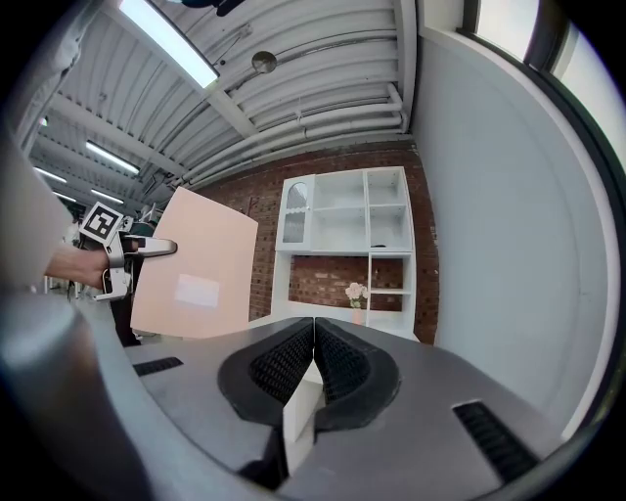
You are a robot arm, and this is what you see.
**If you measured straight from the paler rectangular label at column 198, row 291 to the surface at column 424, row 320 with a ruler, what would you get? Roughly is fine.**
145 cm

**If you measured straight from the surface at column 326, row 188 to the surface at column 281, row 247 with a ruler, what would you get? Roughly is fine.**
68 cm

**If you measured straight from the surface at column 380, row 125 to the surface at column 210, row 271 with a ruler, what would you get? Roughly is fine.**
171 cm

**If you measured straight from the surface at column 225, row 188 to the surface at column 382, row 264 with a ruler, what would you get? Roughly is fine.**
244 cm

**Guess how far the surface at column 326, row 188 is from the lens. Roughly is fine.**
133 cm

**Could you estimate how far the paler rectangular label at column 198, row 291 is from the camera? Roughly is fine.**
26 cm

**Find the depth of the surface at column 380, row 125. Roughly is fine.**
112 cm

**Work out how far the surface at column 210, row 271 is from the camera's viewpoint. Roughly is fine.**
29 cm

